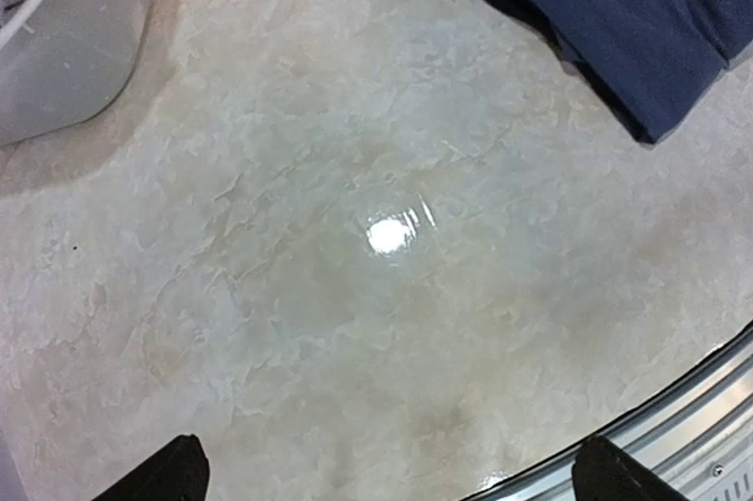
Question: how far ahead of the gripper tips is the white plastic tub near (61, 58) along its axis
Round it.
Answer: 21 centimeters or so.

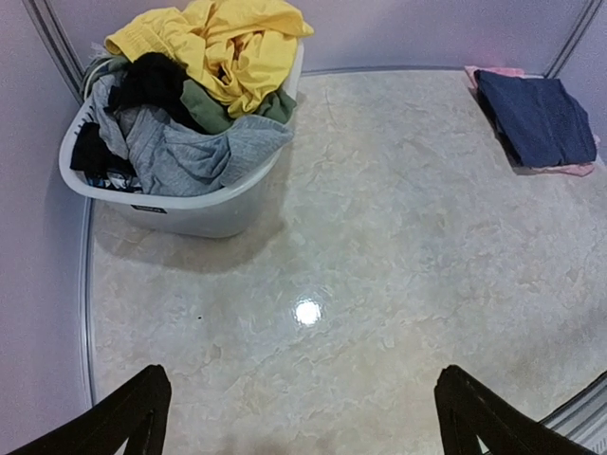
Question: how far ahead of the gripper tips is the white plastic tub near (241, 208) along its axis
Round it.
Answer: 28 centimeters or so.

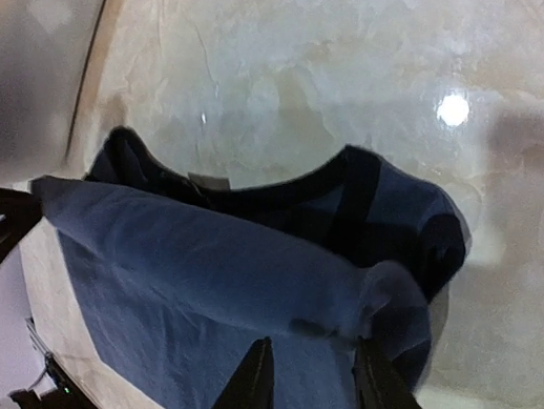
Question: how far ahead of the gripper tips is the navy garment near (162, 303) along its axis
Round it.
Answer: 11 centimeters or so.

